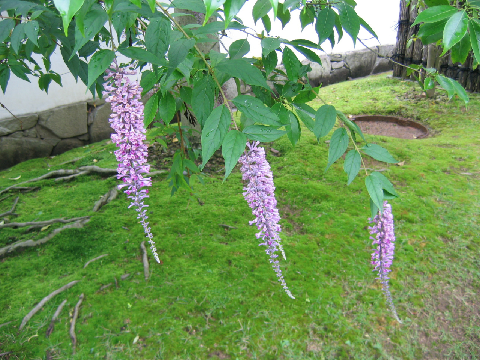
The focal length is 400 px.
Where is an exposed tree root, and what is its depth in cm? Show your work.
Position in the image: (74, 322)
Edge pixels: (73, 354), (81, 293)
Apparent size = sqrt((81 - 73)**2 + (354 - 293)**2) = 62 px
Real size ~ 19.5 cm
Depth = focal length * real size / apparent size = 400 * 19.5 / 62 = 125.8 cm
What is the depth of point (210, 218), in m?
1.741
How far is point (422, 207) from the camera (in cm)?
179.2
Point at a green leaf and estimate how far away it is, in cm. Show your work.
Position in the image: (214, 132)
Edge pixels: (202, 167), (224, 105)
Apparent size = sqrt((224 - 202)**2 + (167 - 105)**2) = 66 px
Real size ~ 10.2 cm
Depth = focal length * real size / apparent size = 400 * 10.2 / 66 = 61.8 cm
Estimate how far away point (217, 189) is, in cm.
196.1
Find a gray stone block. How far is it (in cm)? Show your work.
Position in the image: (66, 120)
Edge pixels: (38, 122), (86, 118)
Apparent size = sqrt((86 - 38)**2 + (122 - 118)**2) = 48 px
Real size ~ 32.5 cm
Depth = focal length * real size / apparent size = 400 * 32.5 / 48 = 270.8 cm
